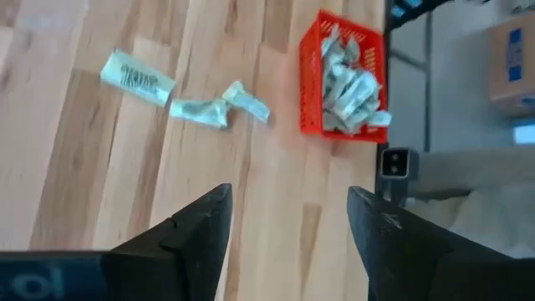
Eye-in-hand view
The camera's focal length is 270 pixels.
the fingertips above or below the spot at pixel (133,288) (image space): above
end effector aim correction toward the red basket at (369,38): right by 12.6 centimetres / up by 7.8 centimetres
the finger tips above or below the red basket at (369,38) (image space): below
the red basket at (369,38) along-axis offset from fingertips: 30.5 centimetres
